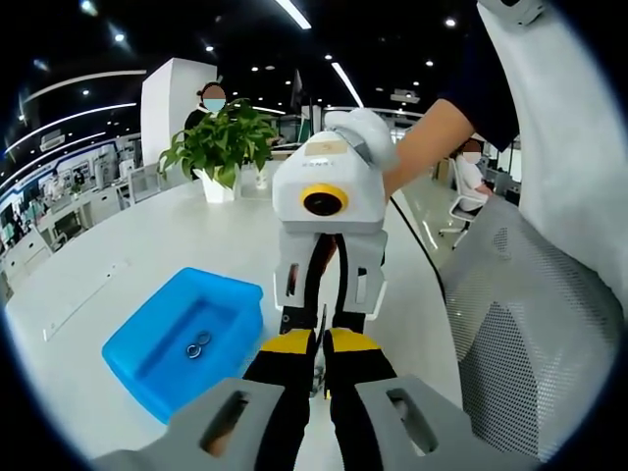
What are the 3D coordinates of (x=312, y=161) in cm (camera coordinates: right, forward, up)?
(-0.3, 10.8, 4.1)

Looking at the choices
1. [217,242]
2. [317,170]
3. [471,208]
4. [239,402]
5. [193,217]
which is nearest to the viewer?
[239,402]

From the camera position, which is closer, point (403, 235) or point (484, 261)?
point (484, 261)

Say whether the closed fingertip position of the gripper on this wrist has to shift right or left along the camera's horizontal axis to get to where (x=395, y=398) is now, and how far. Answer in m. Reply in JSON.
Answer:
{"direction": "right", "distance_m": 0.022}

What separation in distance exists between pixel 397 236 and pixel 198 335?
0.401 m

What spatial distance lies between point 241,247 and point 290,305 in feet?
0.878

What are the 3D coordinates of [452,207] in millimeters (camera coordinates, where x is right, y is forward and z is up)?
(1326, 1723, 296)

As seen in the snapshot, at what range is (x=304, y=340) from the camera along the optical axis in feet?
0.332

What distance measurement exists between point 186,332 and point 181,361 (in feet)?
0.141

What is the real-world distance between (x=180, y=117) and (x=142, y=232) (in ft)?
9.486

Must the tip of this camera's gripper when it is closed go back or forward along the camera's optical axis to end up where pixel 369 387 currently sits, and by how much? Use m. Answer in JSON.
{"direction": "back", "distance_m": 0.062}

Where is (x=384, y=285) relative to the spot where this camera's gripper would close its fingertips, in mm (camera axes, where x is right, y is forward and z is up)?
(43, 25, 25)

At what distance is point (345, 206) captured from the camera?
0.398 ft

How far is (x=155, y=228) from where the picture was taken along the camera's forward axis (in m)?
0.463

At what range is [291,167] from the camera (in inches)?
4.33

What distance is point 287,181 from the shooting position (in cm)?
11.2

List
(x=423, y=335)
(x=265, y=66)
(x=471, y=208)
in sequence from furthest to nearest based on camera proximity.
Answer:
(x=265, y=66) → (x=471, y=208) → (x=423, y=335)

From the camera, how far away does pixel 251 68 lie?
2.929 meters

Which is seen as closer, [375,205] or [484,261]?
[375,205]

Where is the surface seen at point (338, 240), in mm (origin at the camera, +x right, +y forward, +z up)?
(16, 165, -3)

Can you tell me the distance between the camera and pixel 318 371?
0.168m

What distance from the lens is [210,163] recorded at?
505mm

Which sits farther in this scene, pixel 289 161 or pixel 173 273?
pixel 173 273

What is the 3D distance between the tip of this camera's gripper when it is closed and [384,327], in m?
0.133

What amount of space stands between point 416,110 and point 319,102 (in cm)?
275.6

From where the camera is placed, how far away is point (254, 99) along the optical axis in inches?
167.48

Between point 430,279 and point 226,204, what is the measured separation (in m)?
0.608
